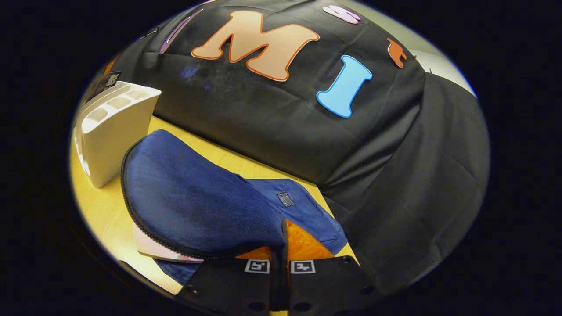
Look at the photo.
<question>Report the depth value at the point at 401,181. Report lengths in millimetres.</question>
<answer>531</answer>
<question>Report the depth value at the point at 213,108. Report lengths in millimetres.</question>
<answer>425</answer>
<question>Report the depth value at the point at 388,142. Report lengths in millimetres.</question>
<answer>574</answer>
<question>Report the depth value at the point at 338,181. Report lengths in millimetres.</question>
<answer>651</answer>
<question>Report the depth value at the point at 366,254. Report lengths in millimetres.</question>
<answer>506</answer>
